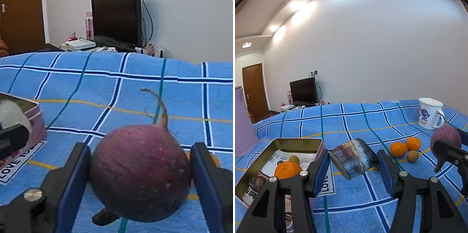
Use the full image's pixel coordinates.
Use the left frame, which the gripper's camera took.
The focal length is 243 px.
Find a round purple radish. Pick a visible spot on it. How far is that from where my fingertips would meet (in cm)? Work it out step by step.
Where the fingertips would meet: at (140, 154), depth ≈ 12.9 cm
Round purple radish: at (141, 172), depth ≈ 9.5 cm
Forward = object depth − fingertip depth = 9.5 − 12.9 = -3.4 cm
Right of the fingertips ≈ 0.0 cm
Down from the fingertips ≈ -0.2 cm
Distance = √(forward² + right² + down²) = √((-3.4)² + 0.0² + (-0.2)²) = 3.4 cm
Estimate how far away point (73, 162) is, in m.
0.094
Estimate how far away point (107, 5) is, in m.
2.137
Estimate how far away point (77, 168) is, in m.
0.092
